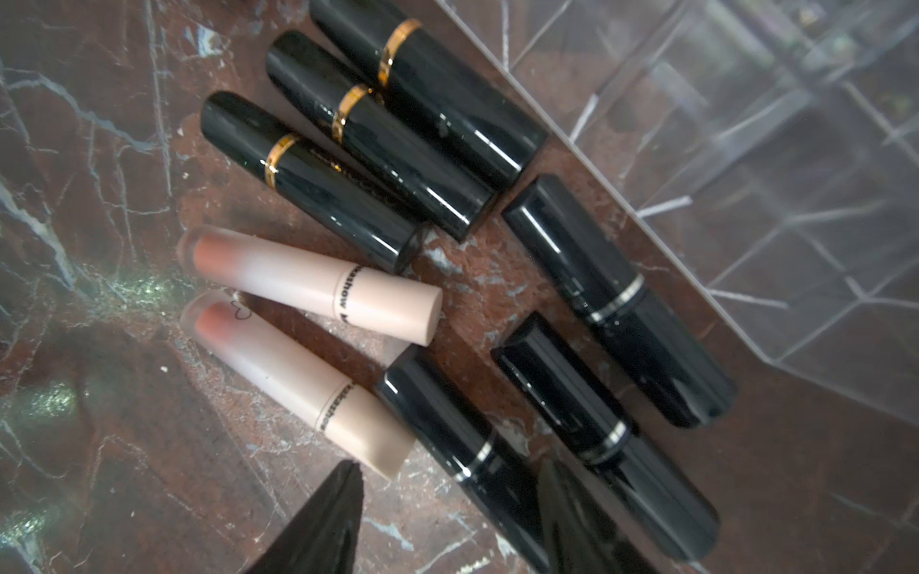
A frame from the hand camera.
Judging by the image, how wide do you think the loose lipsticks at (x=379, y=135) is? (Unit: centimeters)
1.6 cm
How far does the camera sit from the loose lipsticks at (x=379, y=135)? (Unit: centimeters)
9.3 cm
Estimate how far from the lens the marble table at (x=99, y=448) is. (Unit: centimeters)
15.0 cm
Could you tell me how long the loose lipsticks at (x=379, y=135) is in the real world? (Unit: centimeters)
7.9 cm
